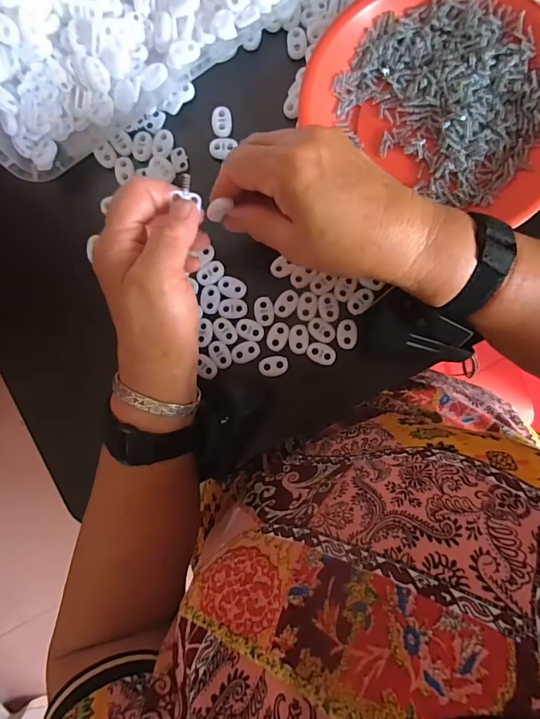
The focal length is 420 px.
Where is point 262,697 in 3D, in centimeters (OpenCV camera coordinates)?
(-0.4, 15.6, 19.2)

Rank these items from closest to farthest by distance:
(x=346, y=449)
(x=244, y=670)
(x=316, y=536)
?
(x=244, y=670)
(x=316, y=536)
(x=346, y=449)

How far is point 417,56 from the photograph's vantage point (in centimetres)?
31.9

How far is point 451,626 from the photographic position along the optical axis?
0.187 meters

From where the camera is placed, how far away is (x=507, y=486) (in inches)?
8.65

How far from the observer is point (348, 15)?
12.36 inches

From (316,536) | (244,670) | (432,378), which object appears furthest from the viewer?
(432,378)

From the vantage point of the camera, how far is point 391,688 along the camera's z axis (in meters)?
0.182

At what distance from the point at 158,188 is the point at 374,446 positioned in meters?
0.215

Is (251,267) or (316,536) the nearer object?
(316,536)

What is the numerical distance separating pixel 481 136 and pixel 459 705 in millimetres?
349

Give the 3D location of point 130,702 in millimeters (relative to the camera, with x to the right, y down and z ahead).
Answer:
(-80, 196, 239)

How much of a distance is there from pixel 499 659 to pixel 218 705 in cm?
12.6

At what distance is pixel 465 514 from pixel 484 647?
58 millimetres

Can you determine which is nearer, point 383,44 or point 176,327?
point 176,327

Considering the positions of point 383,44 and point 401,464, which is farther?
point 383,44

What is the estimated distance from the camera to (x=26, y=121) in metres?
0.309

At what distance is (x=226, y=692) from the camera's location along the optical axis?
199 millimetres

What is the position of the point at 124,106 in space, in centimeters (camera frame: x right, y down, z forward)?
(-10.9, -18.9, 32.0)

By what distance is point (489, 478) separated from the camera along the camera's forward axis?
224 mm

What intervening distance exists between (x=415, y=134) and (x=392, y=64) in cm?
5.4

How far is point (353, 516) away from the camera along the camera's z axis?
240 mm

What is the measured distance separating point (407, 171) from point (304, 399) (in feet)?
0.683
